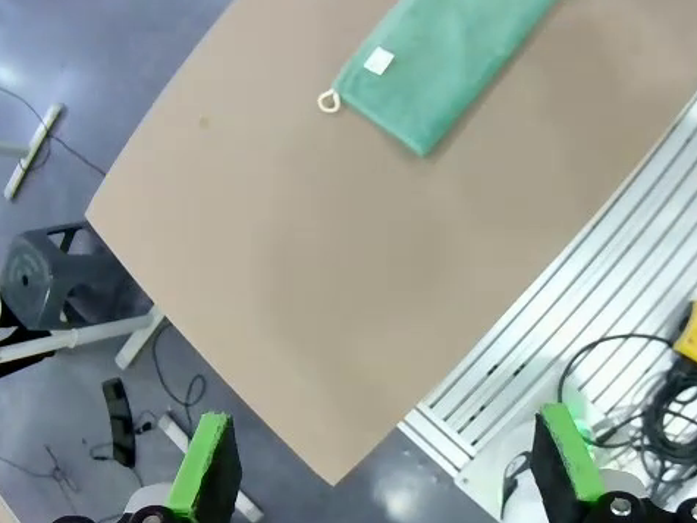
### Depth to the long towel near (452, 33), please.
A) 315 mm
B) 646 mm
B

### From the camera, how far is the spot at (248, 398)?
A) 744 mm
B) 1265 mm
A

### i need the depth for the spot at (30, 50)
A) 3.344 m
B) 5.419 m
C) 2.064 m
C

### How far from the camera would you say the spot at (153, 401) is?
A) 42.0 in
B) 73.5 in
B

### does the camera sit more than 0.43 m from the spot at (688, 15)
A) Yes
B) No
A

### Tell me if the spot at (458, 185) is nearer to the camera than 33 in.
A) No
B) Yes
B

